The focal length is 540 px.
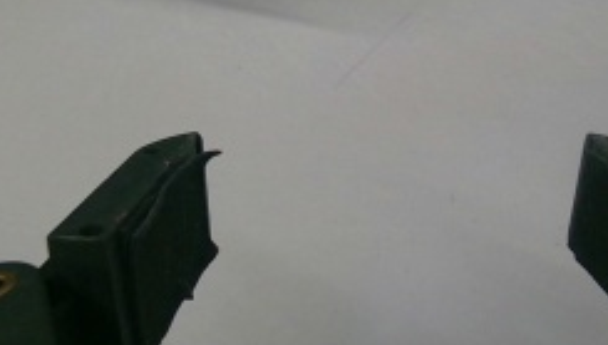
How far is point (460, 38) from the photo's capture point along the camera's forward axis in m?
0.254

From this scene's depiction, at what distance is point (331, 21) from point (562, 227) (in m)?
0.174

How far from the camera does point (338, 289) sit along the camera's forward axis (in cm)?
16.6

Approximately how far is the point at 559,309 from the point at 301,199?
0.093m

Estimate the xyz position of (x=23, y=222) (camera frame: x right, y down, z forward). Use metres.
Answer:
(-0.109, 0.019, 0.220)

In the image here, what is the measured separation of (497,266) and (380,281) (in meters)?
0.036

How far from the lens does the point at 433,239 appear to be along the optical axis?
0.563ft

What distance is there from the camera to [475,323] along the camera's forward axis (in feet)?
0.485

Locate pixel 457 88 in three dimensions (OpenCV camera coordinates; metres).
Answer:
(0.066, -0.036, 0.226)

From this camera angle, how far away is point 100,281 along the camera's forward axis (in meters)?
0.070

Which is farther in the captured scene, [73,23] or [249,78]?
[73,23]

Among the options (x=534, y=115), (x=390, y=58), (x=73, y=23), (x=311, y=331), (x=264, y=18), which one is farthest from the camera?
(x=73, y=23)

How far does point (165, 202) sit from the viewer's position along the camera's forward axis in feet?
0.262

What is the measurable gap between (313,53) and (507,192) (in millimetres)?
129

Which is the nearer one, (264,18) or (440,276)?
(440,276)

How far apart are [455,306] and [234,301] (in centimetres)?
6.7

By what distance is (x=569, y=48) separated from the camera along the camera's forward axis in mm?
231

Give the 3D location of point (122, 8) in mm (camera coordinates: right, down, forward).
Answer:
(-116, -106, 353)

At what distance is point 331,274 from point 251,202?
47mm

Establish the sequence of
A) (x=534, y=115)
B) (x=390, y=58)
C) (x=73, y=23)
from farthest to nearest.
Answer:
(x=73, y=23), (x=390, y=58), (x=534, y=115)

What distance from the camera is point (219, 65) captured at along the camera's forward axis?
0.279m

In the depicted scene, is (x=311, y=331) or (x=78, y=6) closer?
(x=311, y=331)

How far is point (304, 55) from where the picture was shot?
270 millimetres
